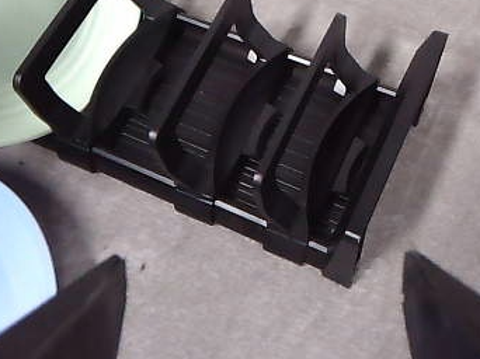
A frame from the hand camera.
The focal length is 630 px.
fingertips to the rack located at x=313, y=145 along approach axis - 22.2 centimeters
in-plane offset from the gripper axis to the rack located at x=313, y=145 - 2.9 centimeters right and 6.8 centimeters down
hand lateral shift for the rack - 2.9 centimeters right
